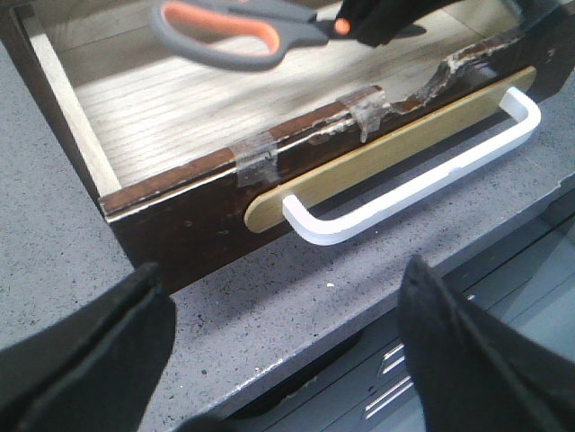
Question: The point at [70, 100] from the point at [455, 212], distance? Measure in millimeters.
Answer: Roughly 311 millimeters

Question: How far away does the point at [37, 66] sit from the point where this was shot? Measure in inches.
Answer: Roughly 10.6 inches

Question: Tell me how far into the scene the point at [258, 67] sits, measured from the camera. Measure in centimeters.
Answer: Roughly 23.1 centimeters

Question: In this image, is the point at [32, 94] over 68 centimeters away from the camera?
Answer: No

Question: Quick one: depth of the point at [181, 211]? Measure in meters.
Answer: Roughly 0.185 meters

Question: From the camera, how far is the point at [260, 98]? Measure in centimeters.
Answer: Roughly 30.8 centimeters

